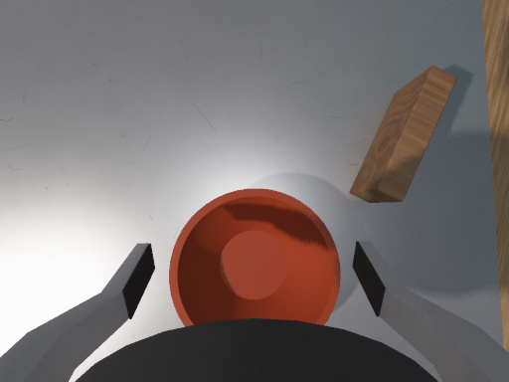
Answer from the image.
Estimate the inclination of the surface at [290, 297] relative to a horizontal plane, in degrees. 49 degrees
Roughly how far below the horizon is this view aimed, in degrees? 86 degrees
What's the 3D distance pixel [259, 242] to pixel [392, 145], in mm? 97 millimeters
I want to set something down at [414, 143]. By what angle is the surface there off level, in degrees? 0 degrees
